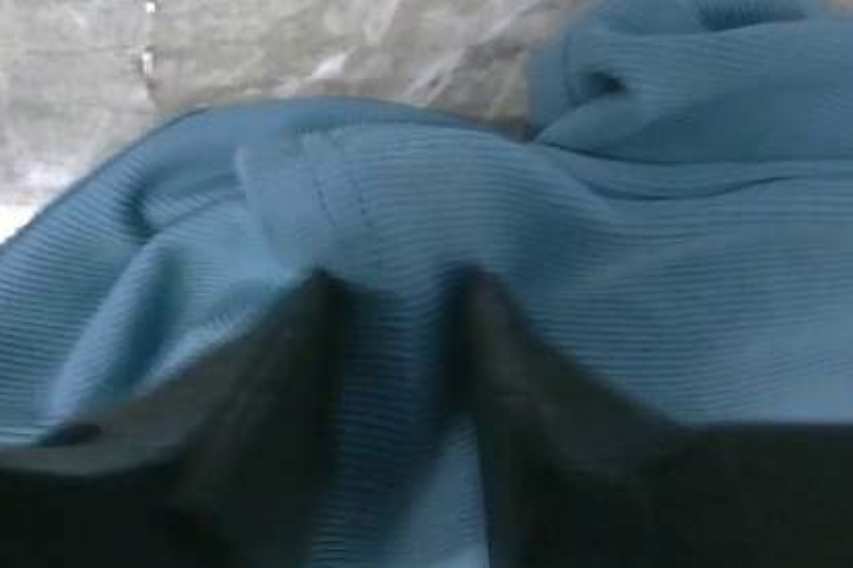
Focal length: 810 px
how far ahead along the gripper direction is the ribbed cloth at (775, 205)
1.4cm.

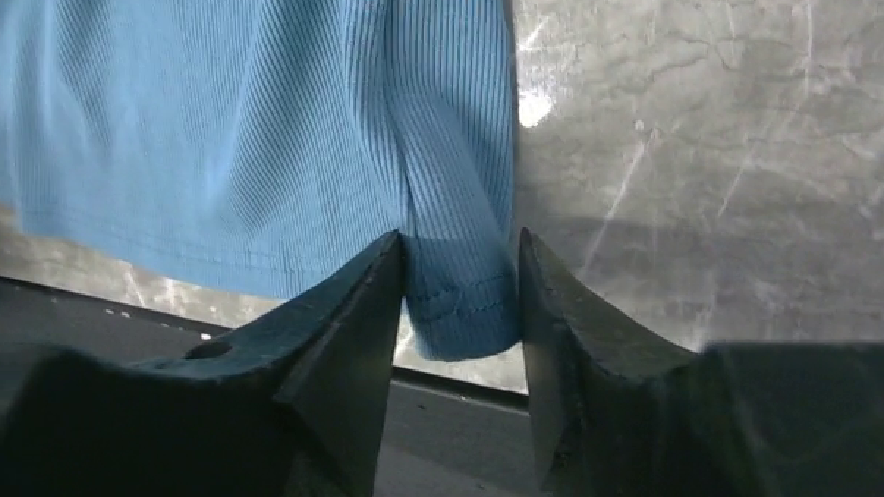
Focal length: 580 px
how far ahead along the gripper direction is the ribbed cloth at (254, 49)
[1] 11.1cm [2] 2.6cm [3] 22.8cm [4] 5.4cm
[4] 5.4cm

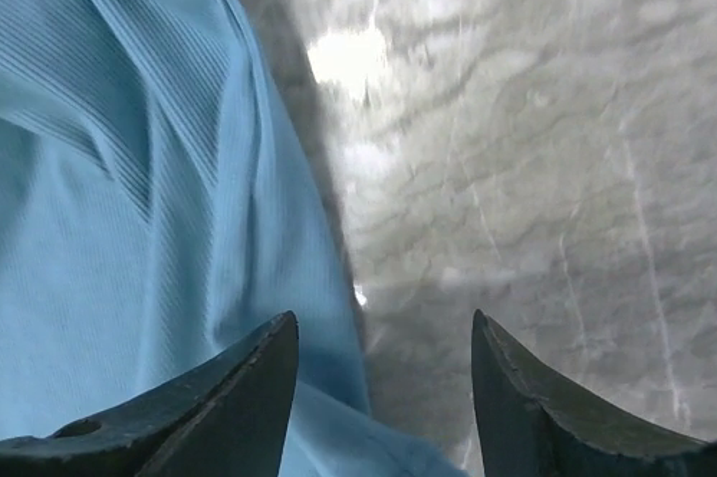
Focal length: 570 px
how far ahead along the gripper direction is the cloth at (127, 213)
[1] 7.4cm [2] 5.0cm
[2] 5.0cm

